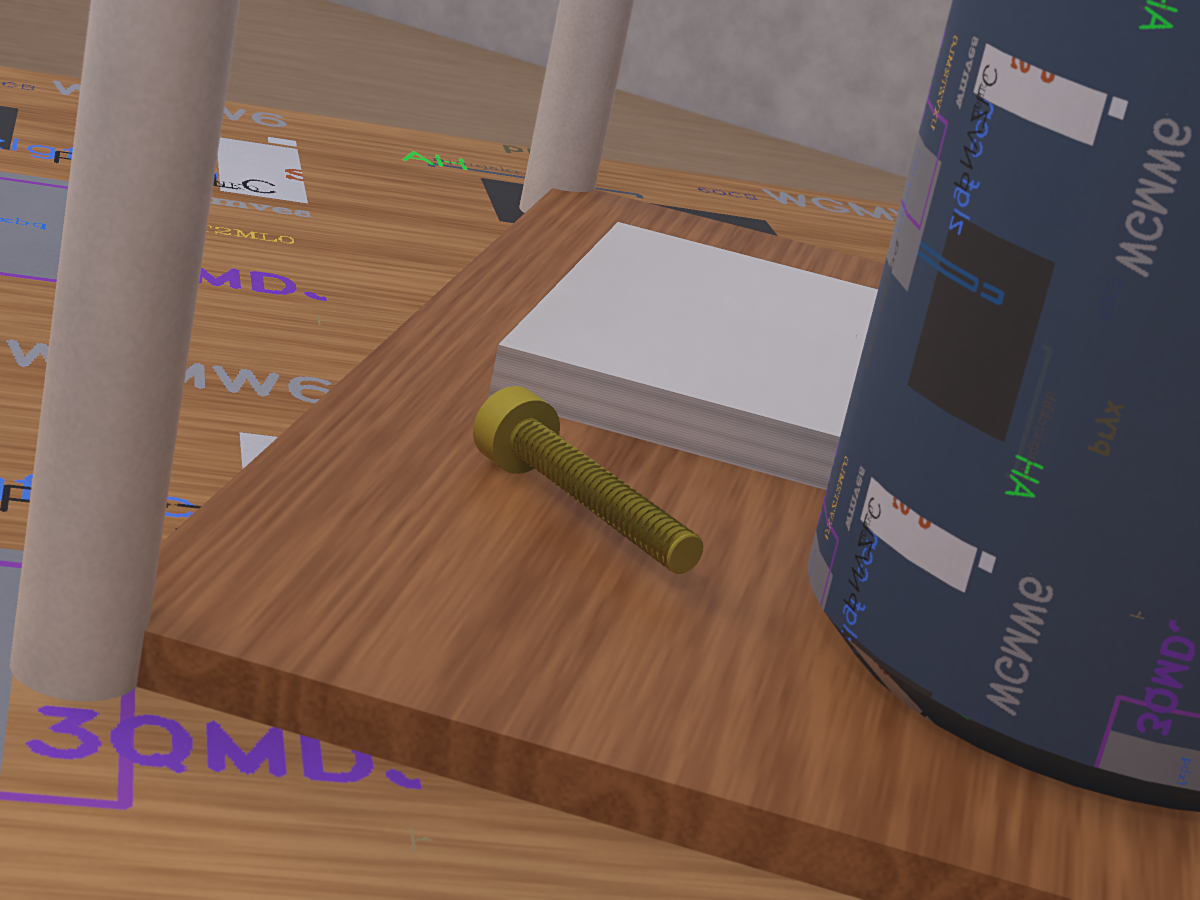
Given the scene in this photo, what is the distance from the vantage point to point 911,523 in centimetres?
27.4

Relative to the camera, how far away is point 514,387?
0.329 metres

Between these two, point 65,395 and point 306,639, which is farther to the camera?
point 306,639

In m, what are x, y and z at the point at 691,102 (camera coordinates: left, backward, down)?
(-0.145, -3.644, -0.550)

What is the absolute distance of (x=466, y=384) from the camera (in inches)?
14.14

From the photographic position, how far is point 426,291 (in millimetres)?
422

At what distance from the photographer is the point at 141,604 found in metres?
0.260

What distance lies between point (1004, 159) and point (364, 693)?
9.4 centimetres

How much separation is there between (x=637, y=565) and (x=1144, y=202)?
0.091 metres

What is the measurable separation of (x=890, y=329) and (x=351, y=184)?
22.0 cm

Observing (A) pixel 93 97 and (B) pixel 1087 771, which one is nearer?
(A) pixel 93 97

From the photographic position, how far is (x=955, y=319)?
0.266 metres

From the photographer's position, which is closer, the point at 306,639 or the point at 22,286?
the point at 306,639

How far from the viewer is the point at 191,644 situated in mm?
262

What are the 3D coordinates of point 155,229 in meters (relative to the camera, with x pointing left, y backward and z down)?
(0.046, -0.240, -0.023)

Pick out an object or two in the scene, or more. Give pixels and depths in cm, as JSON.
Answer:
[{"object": "bolt", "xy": [537, 445], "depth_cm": 32.2}]

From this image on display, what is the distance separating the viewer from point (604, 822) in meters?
0.258

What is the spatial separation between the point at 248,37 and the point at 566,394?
10.679ft
